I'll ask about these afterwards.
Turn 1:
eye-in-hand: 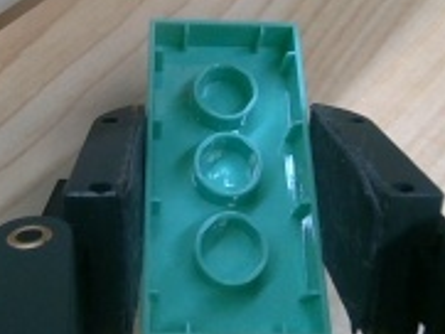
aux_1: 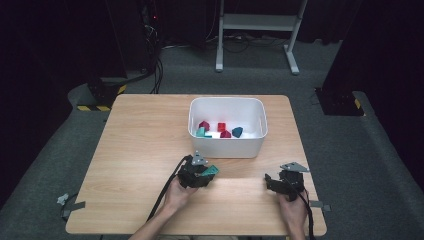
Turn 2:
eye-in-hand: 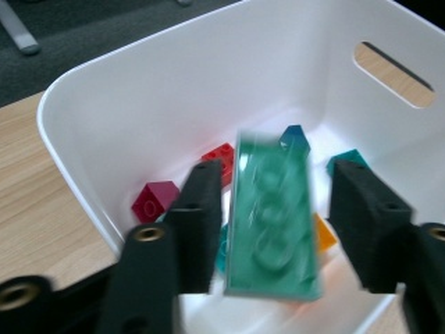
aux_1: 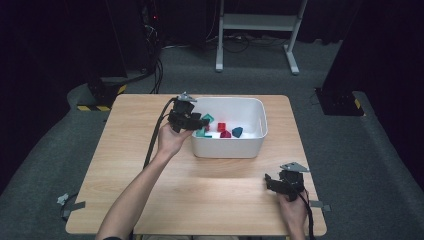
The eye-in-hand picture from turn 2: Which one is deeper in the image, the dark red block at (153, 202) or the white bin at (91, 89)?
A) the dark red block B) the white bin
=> A) the dark red block
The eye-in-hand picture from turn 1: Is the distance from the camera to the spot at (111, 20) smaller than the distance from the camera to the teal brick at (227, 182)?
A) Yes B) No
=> B) No
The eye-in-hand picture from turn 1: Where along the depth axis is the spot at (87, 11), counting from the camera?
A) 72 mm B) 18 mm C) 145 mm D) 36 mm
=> C) 145 mm
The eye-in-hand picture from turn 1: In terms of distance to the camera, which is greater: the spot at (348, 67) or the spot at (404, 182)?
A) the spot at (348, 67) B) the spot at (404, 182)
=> A) the spot at (348, 67)
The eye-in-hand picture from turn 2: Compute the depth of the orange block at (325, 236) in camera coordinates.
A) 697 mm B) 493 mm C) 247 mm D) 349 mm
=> C) 247 mm
